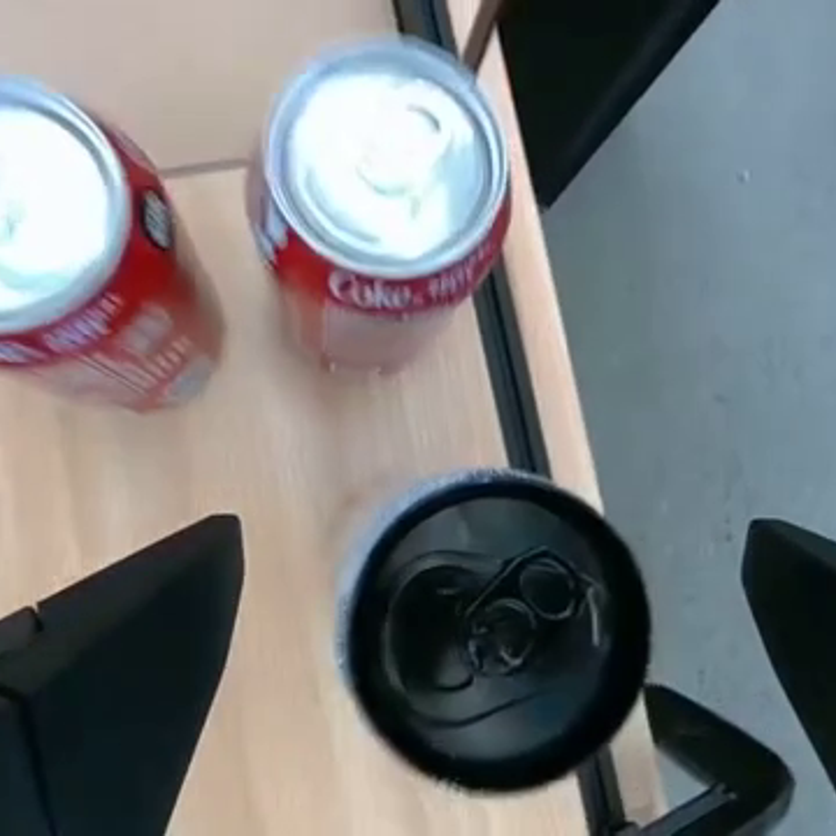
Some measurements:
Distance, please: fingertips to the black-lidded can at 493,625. It's 1.8 cm.
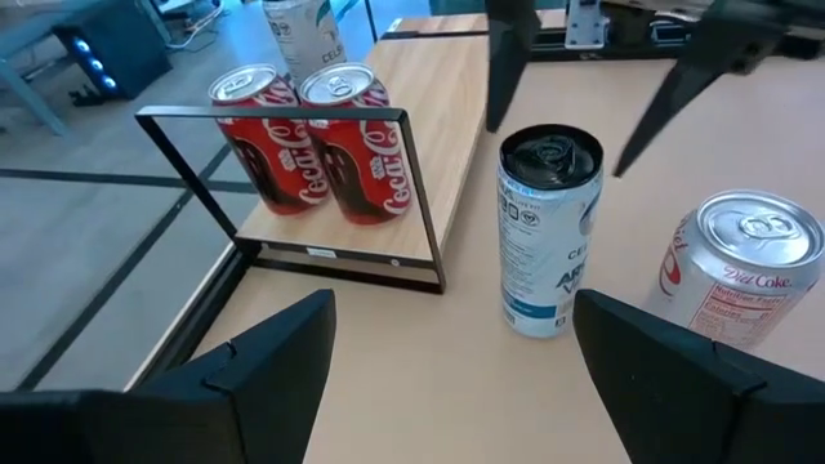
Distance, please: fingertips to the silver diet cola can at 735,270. It's 18.3 cm.
